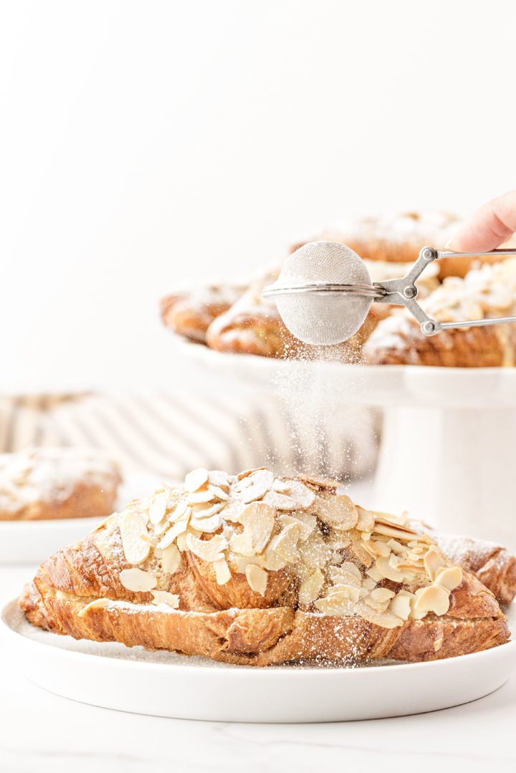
**Report the depth value at the sliced almond near column 134, row 537. [cm] Format: JSON**
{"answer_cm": 44.7}

**How far is the spot at pixel column 102, row 591 from me, looking through this camera? [cm] Format: JSON**
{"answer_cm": 43.9}

**How far away from the viewer does the spot at pixel column 233, row 536 sit? [cm] Format: JSON**
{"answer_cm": 43.7}

